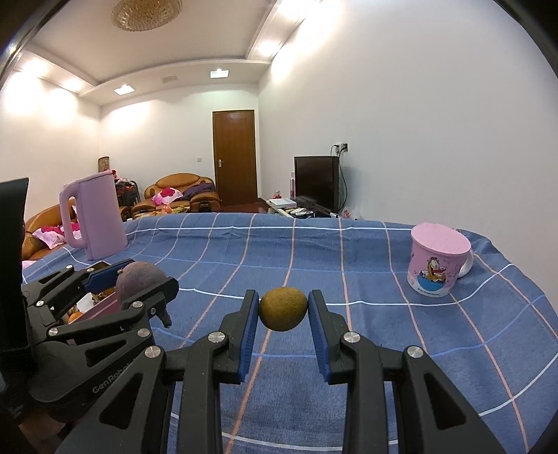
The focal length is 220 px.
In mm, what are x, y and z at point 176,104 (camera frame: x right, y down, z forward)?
(-2135, -2767, 3360)

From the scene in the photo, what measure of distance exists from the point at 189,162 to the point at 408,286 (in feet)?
14.498

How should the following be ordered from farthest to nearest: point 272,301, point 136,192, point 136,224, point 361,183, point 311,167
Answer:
point 136,192 > point 311,167 > point 361,183 > point 136,224 > point 272,301

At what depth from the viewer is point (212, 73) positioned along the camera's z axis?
2999 mm

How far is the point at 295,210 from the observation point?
202.7cm

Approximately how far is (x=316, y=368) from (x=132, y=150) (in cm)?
482.1

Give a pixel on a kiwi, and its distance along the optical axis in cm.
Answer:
[283,313], 10.9 cm

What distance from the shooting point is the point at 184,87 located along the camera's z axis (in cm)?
327.9

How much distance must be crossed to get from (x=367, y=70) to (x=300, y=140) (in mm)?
1300

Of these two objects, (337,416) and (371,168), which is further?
(371,168)

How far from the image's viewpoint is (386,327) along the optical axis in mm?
210

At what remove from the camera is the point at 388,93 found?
0.961m

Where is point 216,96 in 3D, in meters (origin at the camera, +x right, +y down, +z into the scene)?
(-1.348, -2.990, 3.572)

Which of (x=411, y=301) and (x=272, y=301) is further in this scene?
(x=411, y=301)

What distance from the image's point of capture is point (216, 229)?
0.438 meters

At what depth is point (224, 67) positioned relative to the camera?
281.2cm

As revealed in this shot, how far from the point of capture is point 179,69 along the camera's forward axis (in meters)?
2.532

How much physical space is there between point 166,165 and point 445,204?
444.8 centimetres
